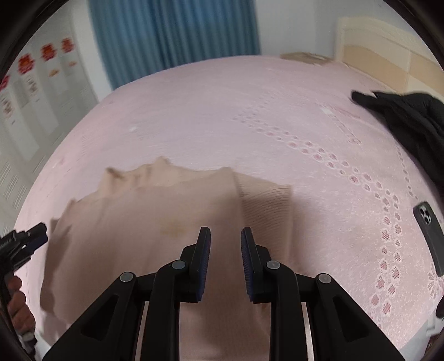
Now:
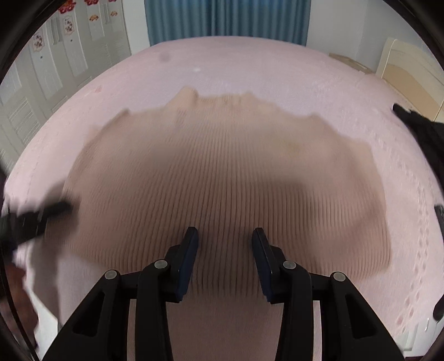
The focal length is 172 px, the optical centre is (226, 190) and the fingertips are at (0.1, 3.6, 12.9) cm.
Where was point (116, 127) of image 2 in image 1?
[68, 218]
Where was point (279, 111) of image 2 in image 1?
[187, 173]
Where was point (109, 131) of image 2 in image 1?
[63, 222]
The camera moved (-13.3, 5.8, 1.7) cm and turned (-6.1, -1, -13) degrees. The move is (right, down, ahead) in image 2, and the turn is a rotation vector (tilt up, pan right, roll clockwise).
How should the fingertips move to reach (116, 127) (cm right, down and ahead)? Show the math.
Same point in image 1: (68, 218)
Lens distortion: too large to triangulate
Depth by eye ≈ 19.6 cm
Right of the camera ≈ -15.5 cm
Down from the camera ≈ -8.8 cm
Offset = (right, down, depth) - fingertips = (-15.5, -8.8, 19.6) - (0.1, 3.6, 12.9) = (-15.6, -12.4, 6.7) cm
If I closed now, would that point be between the fingertips? no
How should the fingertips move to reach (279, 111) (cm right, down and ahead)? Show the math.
Same point in image 1: (187, 173)
Lens distortion: too large to triangulate
Depth by eye ≈ 22.8 cm
Right of the camera ≈ 7.9 cm
Down from the camera ≈ -11.7 cm
Offset = (right, down, depth) - fingertips = (7.9, -11.7, 22.8) - (0.1, 3.6, 12.9) = (7.8, -15.3, 9.9) cm
If I closed now, would that point be between the fingertips? no
